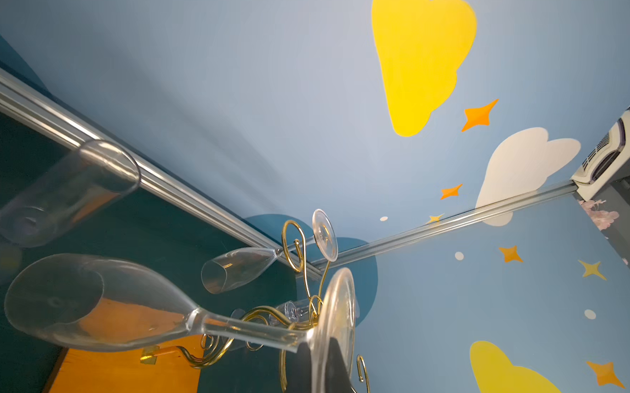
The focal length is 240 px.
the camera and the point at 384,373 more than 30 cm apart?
yep
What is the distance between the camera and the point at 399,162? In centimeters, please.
~52.8 cm
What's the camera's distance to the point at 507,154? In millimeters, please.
~547 mm
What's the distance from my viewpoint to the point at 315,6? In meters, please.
~0.288 m
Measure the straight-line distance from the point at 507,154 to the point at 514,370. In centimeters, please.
~50.8 cm
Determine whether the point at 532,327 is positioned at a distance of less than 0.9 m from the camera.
yep
